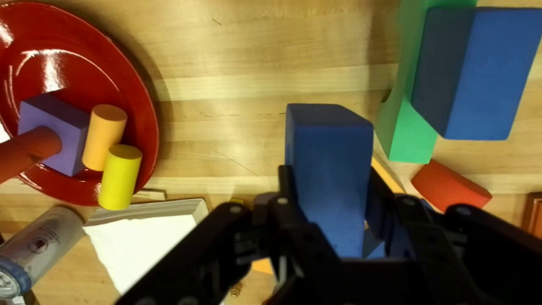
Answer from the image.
I'm trying to figure out if the yellow cylinder located at [120, 178] or the green arch-shaped block located at [404, 126] is closer to the camera. Which?
Options: the yellow cylinder | the green arch-shaped block
Answer: the green arch-shaped block
The purple rectangular block located at [70, 140] or the plain blue rectangular block located at [486, 81]: which one is farther away from the camera?
Options: the purple rectangular block | the plain blue rectangular block
Answer: the purple rectangular block
If I'm looking through this camera, how far away is the glossy red round plate?
Options: 151 mm | 367 mm | 235 mm
Answer: 367 mm
How far away does the pale orange cylinder located at [105, 138] sit from the point where this was shot?
Options: 1382 mm | 361 mm | 565 mm | 883 mm
Answer: 361 mm
If you measured straight from the yellow cylinder located at [120, 178] to the pale orange cylinder located at [105, 138] with a ruler, what would you get?
Options: 96 mm | 188 mm | 49 mm | 25 mm
Answer: 49 mm
